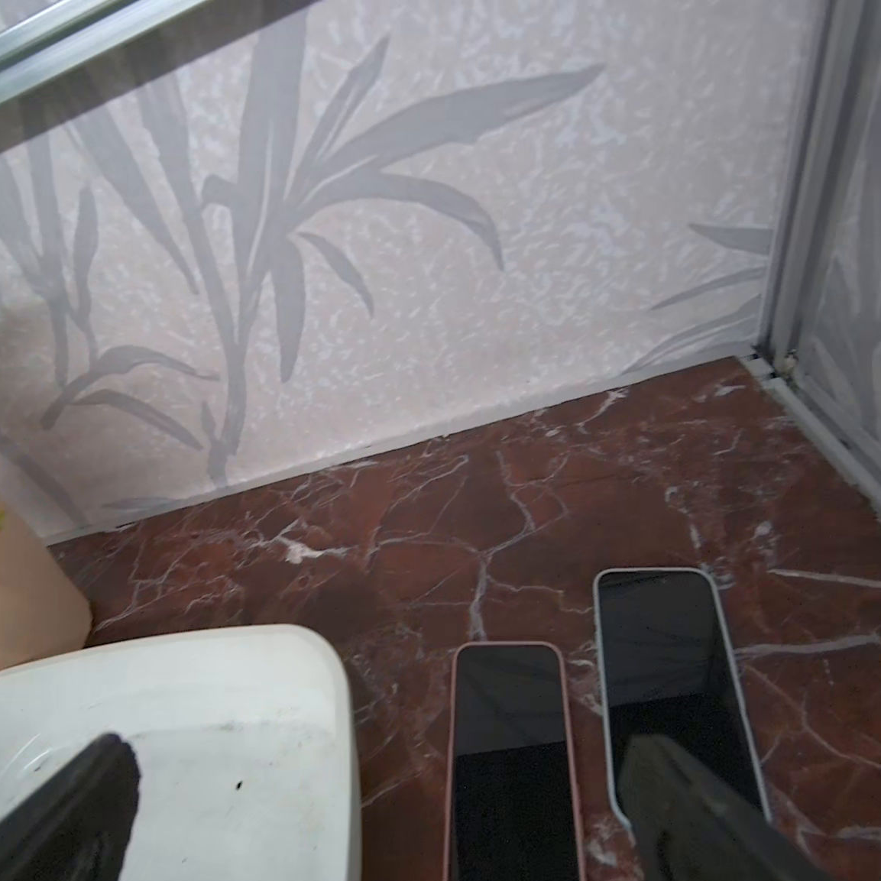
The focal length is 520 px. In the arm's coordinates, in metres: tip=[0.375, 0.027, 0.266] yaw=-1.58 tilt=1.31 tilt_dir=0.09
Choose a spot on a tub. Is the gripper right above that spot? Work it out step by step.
Tub: pixel (232, 753)
Spot straight below the gripper: below the image
Error right in the image ≈ -0.206 m
Error up in the image ≈ 0.107 m
Image right, in the arm's axes = (cos(yaw), sin(yaw)) = (cos(-1.58), sin(-1.58)) = (-0.009, -1.000)
Image up, in the arm's axes = (-sin(yaw), cos(yaw)) = (1.000, -0.009)
Move = error right × image right + error up × image up = -0.206 × (-0.009, -1.000) + 0.107 × (1.000, -0.009) = (0.109, 0.205) m
New position = tip + move = (0.375, 0.027) + (0.109, 0.205) = (0.484, 0.232) m
Distance to move = √(0.109² + 0.205²) = 0.232 m
Lined up (within 0.02 m)? 0.232 ≥ 0.02, so no
